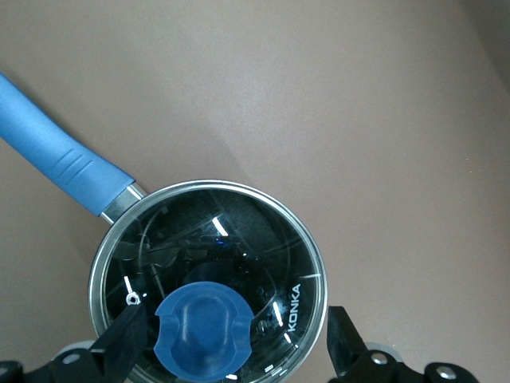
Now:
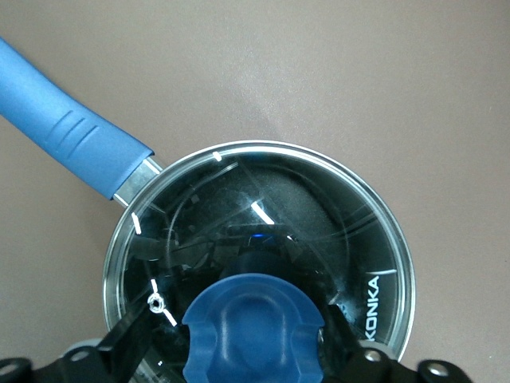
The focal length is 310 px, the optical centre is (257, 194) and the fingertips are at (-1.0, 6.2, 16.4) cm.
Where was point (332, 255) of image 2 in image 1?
[271, 264]
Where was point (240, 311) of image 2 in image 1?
[197, 307]
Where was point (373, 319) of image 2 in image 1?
[294, 315]
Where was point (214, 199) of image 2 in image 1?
[183, 212]
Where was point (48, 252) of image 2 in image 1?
[32, 253]
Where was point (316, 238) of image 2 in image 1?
[261, 248]
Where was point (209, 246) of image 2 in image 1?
[178, 250]
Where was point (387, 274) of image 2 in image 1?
[311, 278]
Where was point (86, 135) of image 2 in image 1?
[83, 167]
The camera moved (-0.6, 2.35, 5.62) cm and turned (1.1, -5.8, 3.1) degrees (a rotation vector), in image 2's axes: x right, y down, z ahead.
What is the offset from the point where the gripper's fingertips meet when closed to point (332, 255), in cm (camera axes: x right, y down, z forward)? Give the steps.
Match in image 1: (271, 264)
Lens distortion: small
With the camera's turn undone = (271, 264) rotated by (-1.1, 5.8, -3.1) degrees = (307, 269)
Parallax in x = 307 − 332 = -25 px
Pixels from centre = 307 − 257 = 50 px
Depth = (focal length × move right − pixels from centre × move ahead) / parallax = (310 × (-0.6) − 50 × 5.62) / (-25) = (-186 − 281) / (-25) = -467 / (-25) = 18.7 cm
Right of the camera = (x − centre x) × depth / focal length = (332 − 257) × 18.7 / 310 = 4.5 cm
Down from the camera = (y − centre y) × depth / focal length = (255 − 194) × 18.7 / 310 = 3.7 cm
Offset = (right, down, depth) − fingertips = (4.5, 3.7, 18.7) − (-1.0, 6.2, 16.4) = (5.5, -2.5, 2.3) cm
Between the fingers? no
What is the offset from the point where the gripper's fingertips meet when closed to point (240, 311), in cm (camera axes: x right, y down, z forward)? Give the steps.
Match in image 1: (197, 307)
Lens distortion: small
With the camera's turn undone = (197, 307) rotated by (-1.1, 5.8, -3.1) degrees = (235, 314)
Parallax in x = 235 − 240 = -5 px, too small to triangulate
Depth by eye ≈ 13.1 cm
Right of the camera = (x − centre x) × depth / focal length = (240 − 257) × 13.1 / 310 = -0.7 cm
Down from the camera = (y − centre y) × depth / focal length = (311 − 194) × 13.1 / 310 = 4.9 cm
Offset = (right, down, depth) − fingertips = (-0.7, 4.9, 13.1) − (-1.0, 6.2, 16.4) = (0.3, -1.3, -3.3) cm
Between the fingers? maybe
